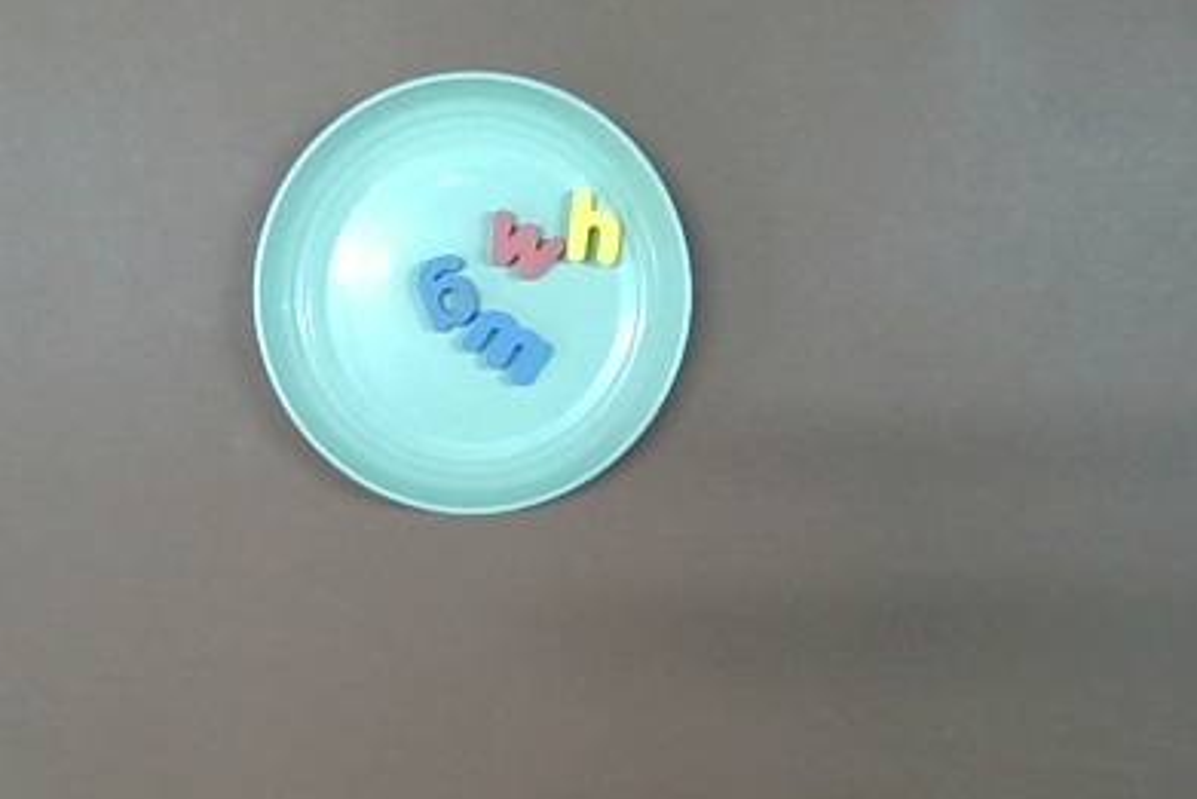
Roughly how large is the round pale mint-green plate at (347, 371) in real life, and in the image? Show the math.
Actual size: about 20.2 cm
Edge pixels: (254, 321), (691, 266)
Size in pixels = sqrt((691 - 254)^2 + (321 - 266)^2) = 440 px
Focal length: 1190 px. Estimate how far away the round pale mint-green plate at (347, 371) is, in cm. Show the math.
Distance from the camera = focal length * actual size / size in pixels = 1190 * 20.2 / 440 = 54.6 cm
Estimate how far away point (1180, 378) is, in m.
0.568
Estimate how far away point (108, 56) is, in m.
0.555
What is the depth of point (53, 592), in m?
0.593
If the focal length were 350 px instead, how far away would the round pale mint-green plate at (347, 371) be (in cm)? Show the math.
Distance from the camera = focal length * actual size / size in pixels = 350 * 20.2 / 440 = 16.1 cm
